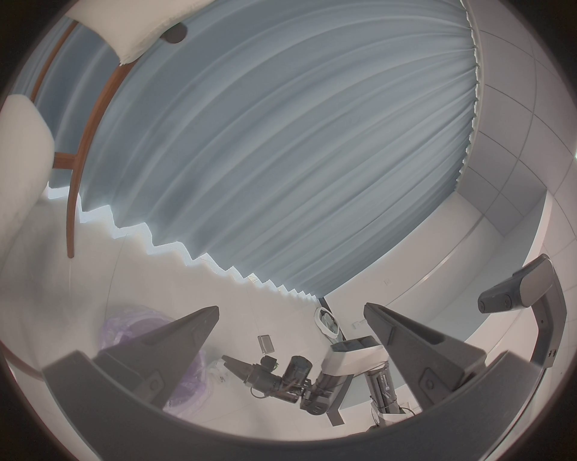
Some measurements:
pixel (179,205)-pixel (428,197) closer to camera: pixel (179,205)
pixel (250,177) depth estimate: 0.655m
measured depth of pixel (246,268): 1.036m
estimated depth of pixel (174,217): 0.547m
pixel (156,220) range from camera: 0.577m
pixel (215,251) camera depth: 0.887m
